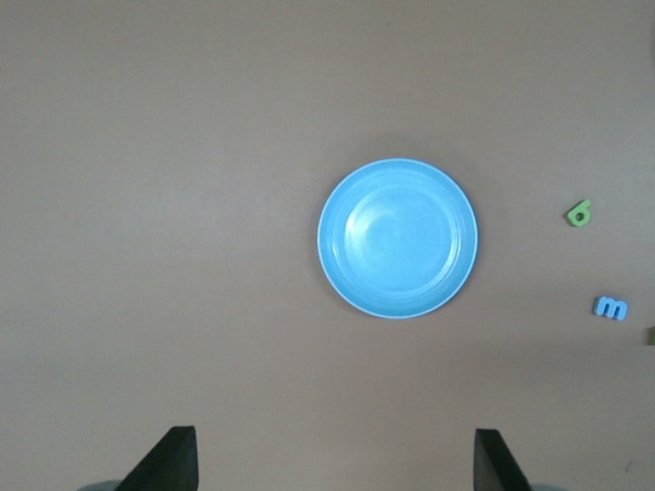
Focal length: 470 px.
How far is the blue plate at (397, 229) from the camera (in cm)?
58.8
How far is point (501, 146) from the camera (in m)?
0.60
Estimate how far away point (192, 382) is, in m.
0.64
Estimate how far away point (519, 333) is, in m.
0.61
